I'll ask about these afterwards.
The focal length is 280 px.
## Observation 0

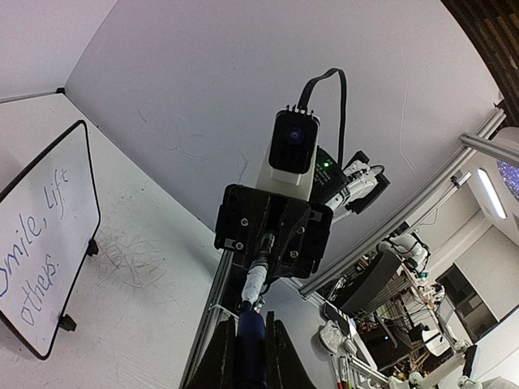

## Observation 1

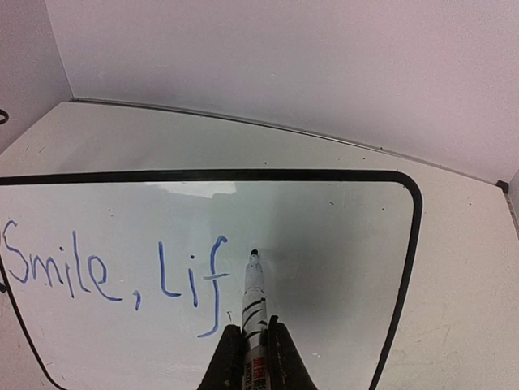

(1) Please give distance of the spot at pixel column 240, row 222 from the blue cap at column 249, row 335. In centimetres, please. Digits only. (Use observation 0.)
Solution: 15.3
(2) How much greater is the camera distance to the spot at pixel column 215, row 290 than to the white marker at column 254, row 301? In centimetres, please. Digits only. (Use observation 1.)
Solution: 4.3
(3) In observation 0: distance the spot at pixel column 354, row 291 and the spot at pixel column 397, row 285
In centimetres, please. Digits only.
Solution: 168.8
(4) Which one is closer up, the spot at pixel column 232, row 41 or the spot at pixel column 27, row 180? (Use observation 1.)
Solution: spot at pixel column 27, row 180
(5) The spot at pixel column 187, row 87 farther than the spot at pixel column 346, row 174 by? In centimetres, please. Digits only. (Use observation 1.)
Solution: 42.8
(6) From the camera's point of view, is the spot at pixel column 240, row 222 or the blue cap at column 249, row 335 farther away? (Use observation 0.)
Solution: spot at pixel column 240, row 222
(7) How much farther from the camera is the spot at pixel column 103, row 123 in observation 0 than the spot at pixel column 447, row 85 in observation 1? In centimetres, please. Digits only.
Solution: 37.6
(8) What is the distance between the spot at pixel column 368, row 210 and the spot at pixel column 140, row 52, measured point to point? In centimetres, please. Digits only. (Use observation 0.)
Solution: 80.0
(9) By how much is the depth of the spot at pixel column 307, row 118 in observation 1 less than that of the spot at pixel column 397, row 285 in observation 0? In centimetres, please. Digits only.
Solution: 195.6
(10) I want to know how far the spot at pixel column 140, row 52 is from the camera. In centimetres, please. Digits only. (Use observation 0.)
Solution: 67.2
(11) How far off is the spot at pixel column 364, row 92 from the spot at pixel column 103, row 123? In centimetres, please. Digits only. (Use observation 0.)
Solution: 75.9
